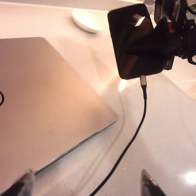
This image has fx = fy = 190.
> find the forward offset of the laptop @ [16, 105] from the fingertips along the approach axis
6.0 in
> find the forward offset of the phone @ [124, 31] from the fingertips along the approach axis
11.8 in
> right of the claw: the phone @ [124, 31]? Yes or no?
Yes
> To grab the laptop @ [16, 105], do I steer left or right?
Left
